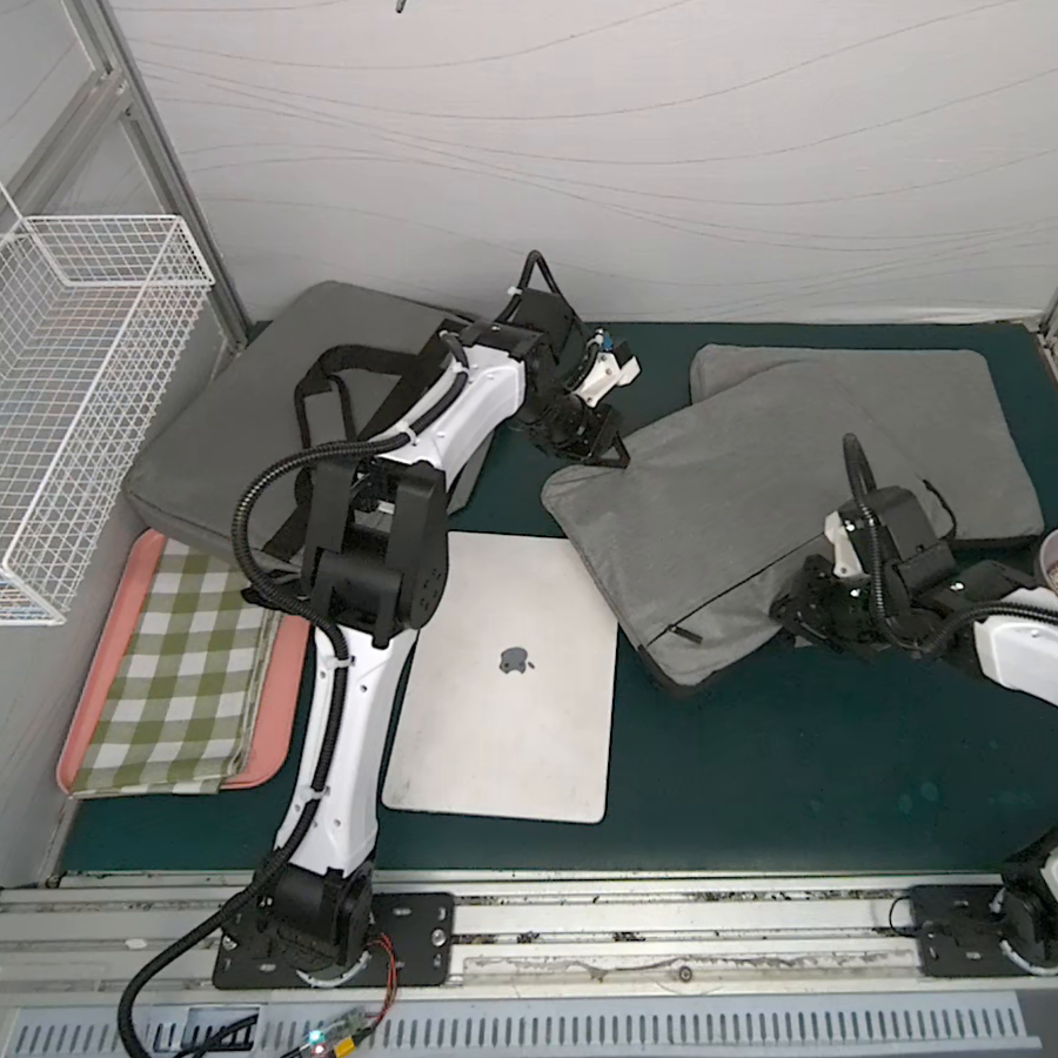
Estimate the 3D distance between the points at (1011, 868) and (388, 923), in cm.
52.8
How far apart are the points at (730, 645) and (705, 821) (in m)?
0.164
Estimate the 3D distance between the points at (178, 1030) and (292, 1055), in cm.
11.1
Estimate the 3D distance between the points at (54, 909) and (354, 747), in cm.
40.2
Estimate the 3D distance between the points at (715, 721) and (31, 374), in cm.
71.7
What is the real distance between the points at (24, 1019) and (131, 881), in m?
0.117
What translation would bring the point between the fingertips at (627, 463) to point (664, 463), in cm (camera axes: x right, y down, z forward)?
4.4, 0.0, -0.3
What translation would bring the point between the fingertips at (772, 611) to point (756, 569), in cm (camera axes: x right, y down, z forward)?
-1.5, -4.1, 1.1
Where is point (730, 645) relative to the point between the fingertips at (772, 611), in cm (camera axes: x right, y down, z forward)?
-4.8, 2.6, -3.1
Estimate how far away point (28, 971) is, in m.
0.745
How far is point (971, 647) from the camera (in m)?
0.622
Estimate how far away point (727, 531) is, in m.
0.960
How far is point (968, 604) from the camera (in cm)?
63.1
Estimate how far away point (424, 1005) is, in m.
0.725
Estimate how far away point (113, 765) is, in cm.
83.0
